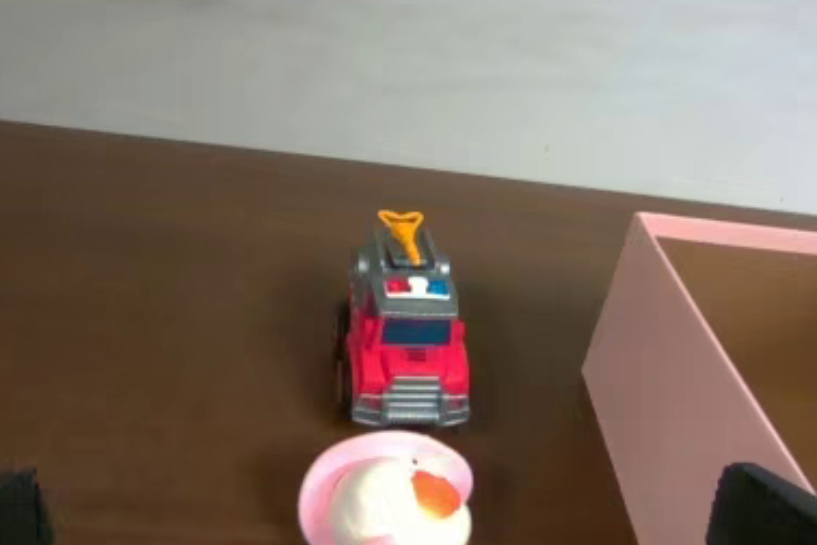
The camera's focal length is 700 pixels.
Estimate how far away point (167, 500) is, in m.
0.294
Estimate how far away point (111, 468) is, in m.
0.306
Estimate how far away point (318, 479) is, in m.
0.263
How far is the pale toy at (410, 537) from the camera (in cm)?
25.5
